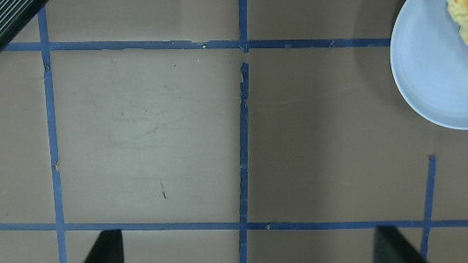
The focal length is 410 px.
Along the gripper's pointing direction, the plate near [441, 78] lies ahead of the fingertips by 35 centimetres.
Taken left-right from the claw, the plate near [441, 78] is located 26 centimetres right.
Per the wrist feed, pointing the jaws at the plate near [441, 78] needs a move up.
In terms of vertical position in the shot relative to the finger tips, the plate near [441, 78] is further up.
